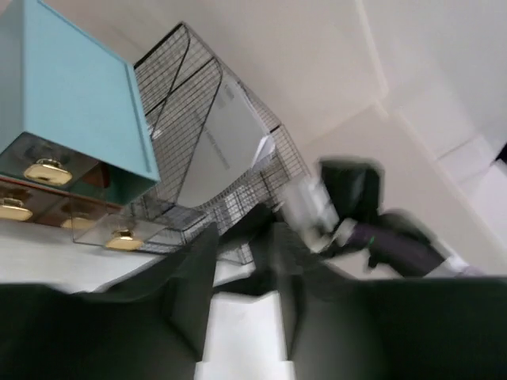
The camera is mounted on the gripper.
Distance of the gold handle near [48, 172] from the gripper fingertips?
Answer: about 9.9 inches
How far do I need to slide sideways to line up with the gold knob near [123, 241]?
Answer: 5.4 inches left
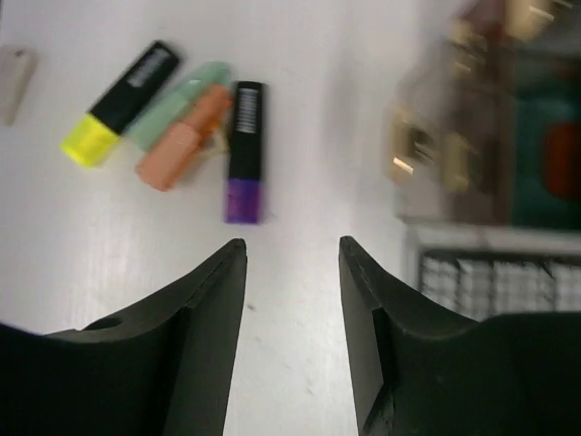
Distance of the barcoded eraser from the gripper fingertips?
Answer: about 10.4 inches
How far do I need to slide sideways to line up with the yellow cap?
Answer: 5.7 inches left
